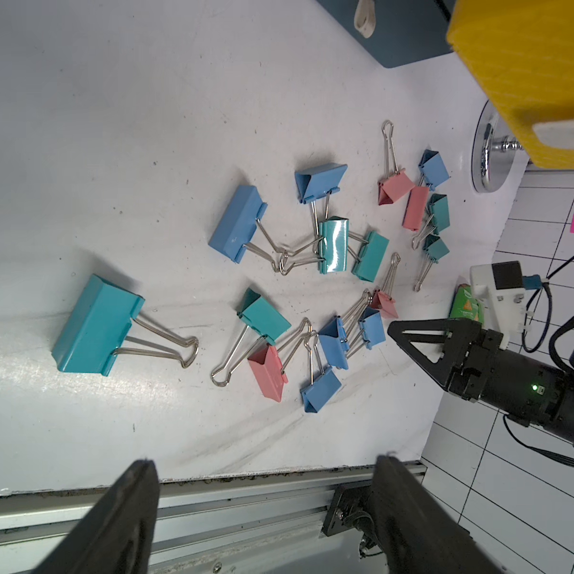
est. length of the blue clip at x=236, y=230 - 52 mm.
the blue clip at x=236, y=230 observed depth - 240 mm.
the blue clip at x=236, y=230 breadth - 28 mm.
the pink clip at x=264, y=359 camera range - 293 mm.
